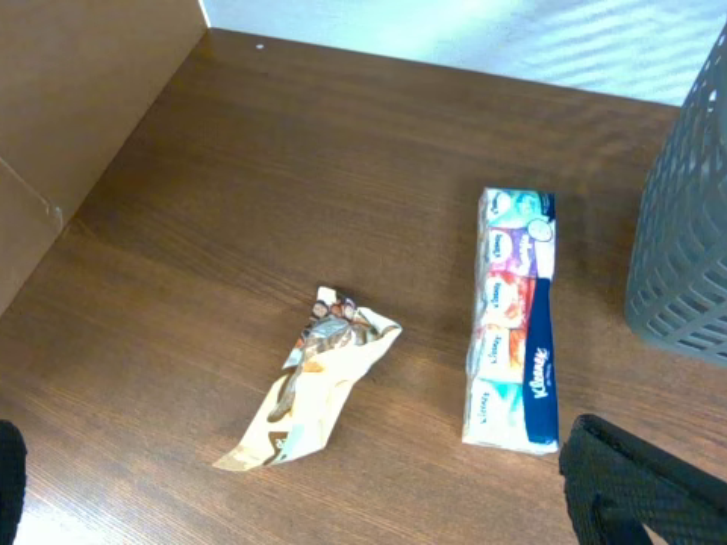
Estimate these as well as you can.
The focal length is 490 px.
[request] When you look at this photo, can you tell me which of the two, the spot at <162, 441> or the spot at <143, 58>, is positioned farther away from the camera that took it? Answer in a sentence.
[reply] The more distant is the spot at <143, 58>.
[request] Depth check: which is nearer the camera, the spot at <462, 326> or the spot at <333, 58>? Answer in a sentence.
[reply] That's the spot at <462, 326>.
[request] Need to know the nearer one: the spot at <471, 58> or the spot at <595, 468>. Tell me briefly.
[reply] The spot at <595, 468>, I think.
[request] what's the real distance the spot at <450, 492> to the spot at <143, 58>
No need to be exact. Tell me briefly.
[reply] Approximately 690 mm.
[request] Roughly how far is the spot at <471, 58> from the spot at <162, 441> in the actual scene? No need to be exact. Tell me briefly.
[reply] Looks like 631 mm.
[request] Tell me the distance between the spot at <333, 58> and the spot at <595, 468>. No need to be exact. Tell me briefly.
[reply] Somewhere around 754 mm.
